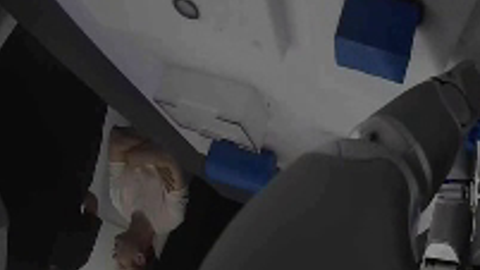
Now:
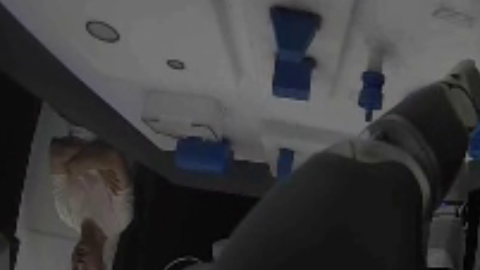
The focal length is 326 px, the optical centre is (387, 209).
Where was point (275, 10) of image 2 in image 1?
out of view
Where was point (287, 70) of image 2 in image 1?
[367, 14]
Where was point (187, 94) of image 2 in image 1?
[217, 73]
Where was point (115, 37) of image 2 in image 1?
out of view
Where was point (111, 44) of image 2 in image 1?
out of view
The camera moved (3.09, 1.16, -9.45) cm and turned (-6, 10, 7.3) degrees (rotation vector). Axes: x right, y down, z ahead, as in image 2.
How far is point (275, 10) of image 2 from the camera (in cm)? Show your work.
In image 1: out of view, so can't triangulate
Depth by eye ≈ 13.6 cm
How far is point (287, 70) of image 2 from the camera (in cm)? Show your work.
In image 1: (367, 14)
Lens distortion: too large to triangulate
Depth by eye ≈ 17.3 cm
